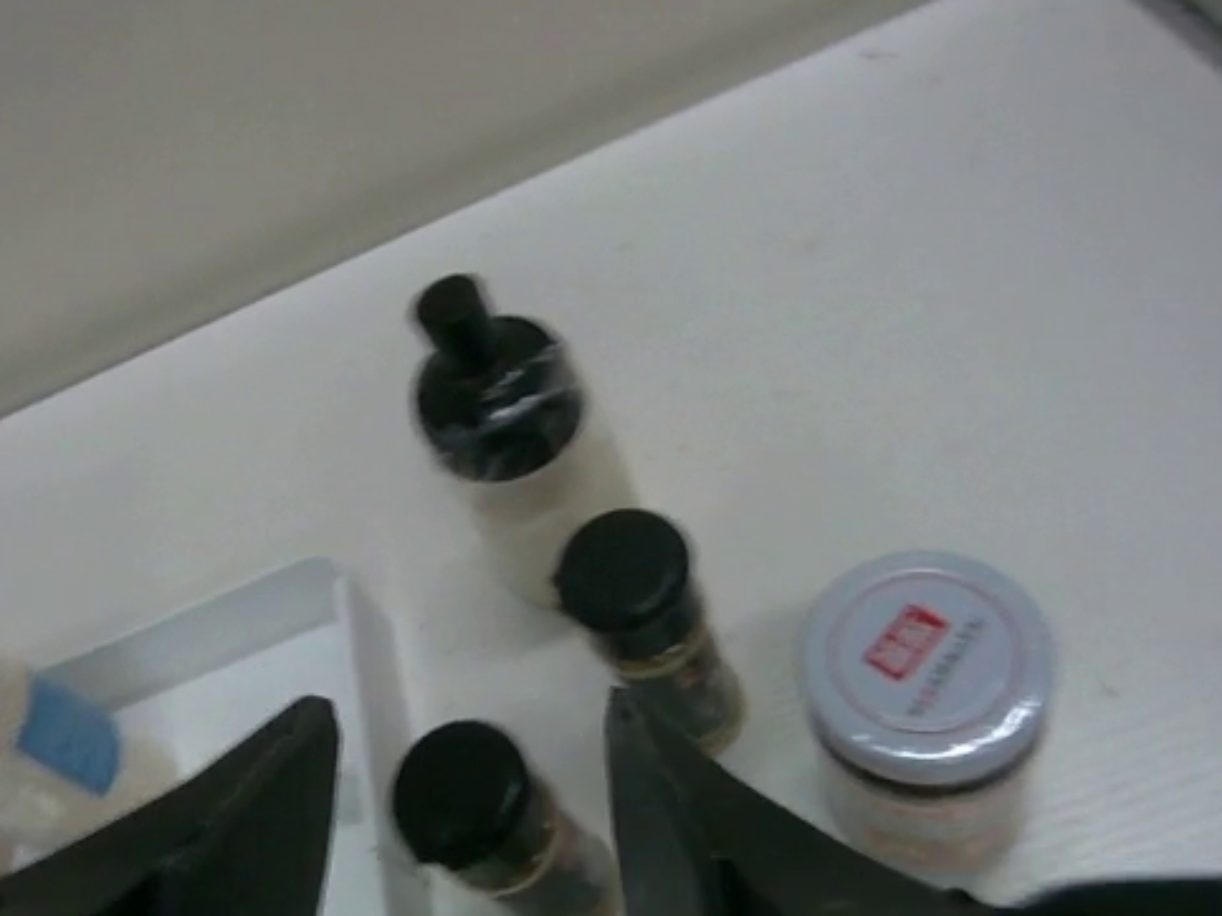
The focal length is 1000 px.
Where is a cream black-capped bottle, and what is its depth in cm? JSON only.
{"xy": [512, 426], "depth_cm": 32.2}
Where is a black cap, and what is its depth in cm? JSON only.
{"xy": [461, 790], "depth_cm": 26.3}
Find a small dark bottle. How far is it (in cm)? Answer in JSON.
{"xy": [626, 583], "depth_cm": 27.8}
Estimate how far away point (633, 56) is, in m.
0.548
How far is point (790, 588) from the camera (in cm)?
37.6
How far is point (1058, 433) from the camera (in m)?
0.369
